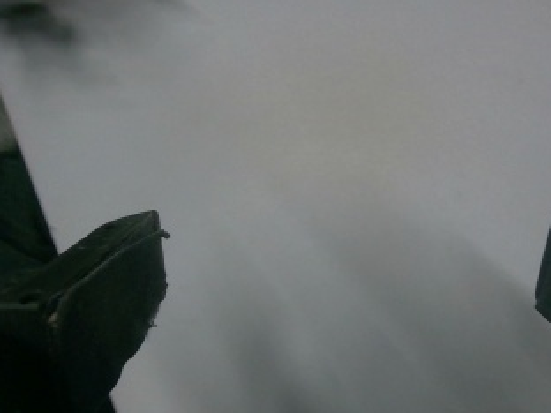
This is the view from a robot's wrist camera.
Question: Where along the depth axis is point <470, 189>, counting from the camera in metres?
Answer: Roughly 0.172 metres from the viewpoint.

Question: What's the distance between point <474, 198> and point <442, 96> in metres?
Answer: About 0.075 metres.

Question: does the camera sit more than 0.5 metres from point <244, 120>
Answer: No.

